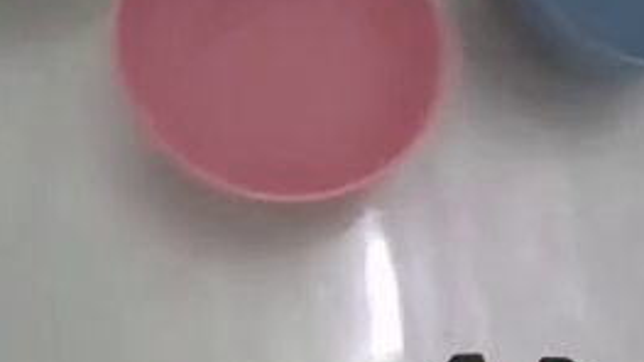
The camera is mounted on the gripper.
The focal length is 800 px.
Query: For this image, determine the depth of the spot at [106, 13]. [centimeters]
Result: Approximately 44.2 centimeters
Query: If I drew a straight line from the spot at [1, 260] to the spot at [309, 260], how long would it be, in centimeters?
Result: Approximately 14.7 centimeters
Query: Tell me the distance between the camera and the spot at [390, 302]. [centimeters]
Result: Approximately 41.9 centimeters
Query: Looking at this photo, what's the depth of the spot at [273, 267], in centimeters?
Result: Approximately 41.6 centimeters
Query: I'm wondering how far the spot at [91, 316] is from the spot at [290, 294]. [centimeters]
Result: Approximately 9.6 centimeters
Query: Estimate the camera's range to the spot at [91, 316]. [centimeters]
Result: Approximately 39.8 centimeters
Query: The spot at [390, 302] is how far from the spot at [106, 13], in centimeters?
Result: Approximately 21.1 centimeters
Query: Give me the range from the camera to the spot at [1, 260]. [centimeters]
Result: Approximately 40.0 centimeters
